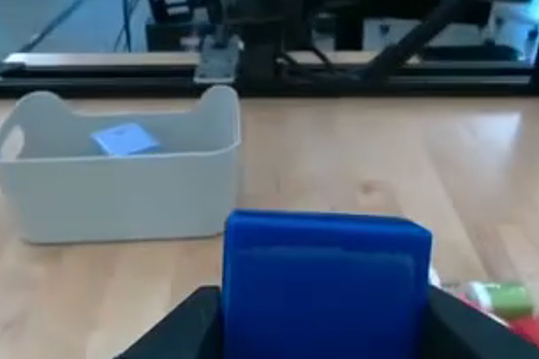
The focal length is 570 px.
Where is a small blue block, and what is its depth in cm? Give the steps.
Position in the image: (124, 139)
Opposite edges: (99, 145), (151, 134)
Span in pixels = √((151 − 99)² + (145 − 134)²) = 53 px
Actual span ≈ 4.6 cm
Distance from the camera = focal length × actual span / span in pixels = 570 × 4.6 / 53 = 49.5 cm
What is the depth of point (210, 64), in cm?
75.2
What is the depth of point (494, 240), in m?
0.467
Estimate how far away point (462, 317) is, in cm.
8.9
